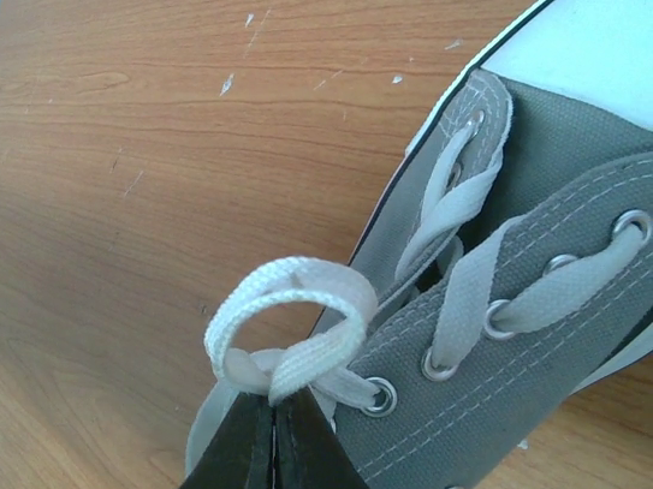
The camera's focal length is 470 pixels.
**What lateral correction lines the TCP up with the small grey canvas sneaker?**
Close to 48 mm right.

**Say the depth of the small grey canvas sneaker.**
It's 102 mm away.

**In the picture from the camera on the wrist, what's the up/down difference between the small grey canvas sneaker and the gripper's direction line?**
Approximately 17 mm up.

